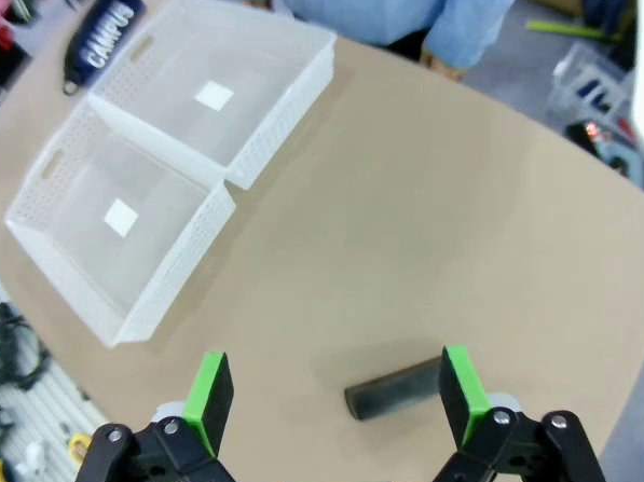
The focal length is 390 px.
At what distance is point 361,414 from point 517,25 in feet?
6.645

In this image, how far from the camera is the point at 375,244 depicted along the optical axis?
0.415m

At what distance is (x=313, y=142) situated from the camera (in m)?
0.460

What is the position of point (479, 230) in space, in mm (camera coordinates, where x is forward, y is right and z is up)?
(403, 171, 12)

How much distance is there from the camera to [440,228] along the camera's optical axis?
409 mm

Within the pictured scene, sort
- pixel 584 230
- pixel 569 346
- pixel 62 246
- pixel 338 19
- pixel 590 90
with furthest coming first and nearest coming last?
pixel 590 90 → pixel 338 19 → pixel 62 246 → pixel 584 230 → pixel 569 346

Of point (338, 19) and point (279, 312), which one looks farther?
point (338, 19)

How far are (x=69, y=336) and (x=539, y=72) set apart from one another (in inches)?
76.80

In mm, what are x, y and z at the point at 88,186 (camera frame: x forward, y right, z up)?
(493, -337, 80)

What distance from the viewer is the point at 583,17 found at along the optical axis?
4.721 ft

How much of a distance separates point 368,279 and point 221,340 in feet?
0.565

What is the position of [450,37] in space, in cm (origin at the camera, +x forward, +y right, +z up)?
(50.9, 19.0, 30.6)

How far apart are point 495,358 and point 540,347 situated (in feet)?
0.175

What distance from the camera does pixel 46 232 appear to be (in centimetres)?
48.4

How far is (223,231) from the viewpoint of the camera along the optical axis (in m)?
0.444

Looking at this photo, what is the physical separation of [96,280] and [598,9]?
2219 mm

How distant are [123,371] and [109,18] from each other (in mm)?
589

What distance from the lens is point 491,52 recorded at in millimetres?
1567

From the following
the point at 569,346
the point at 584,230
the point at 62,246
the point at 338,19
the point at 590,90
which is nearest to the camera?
the point at 569,346

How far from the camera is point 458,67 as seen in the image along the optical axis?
562 mm

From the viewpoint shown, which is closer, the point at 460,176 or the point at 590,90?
the point at 460,176

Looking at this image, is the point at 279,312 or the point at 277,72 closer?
the point at 279,312

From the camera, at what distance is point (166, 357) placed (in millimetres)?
412
